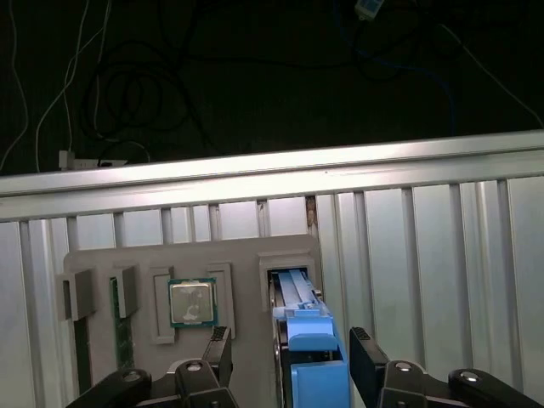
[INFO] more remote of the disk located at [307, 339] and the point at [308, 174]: the point at [308, 174]
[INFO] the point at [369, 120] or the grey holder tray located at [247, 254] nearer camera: the grey holder tray located at [247, 254]
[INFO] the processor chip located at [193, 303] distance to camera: 26 centimetres
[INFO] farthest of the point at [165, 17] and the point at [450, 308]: the point at [165, 17]
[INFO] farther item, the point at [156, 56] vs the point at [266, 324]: the point at [156, 56]
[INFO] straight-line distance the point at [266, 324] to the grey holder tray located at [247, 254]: 6 centimetres
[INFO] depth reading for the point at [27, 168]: 111 centimetres
